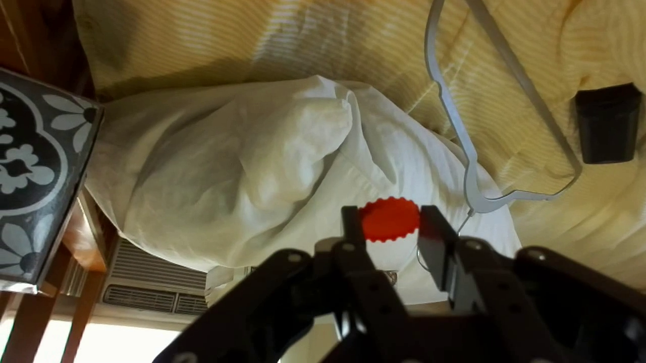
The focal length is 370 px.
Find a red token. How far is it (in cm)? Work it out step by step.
Position in the image: (389, 215)
Edge pixels: (386, 199), (394, 240)
Apparent span = √((394 − 386)² + (240 − 199)²) = 42 px
Physical span ≈ 1.9 cm
Depth = focal length × physical span ÷ apparent span = 370 × 1.9 ÷ 42 = 16.7 cm
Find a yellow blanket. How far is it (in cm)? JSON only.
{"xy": [160, 43], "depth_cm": 35.1}
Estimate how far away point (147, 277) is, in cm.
134.6
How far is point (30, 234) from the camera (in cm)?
23.1
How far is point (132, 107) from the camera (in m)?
0.39
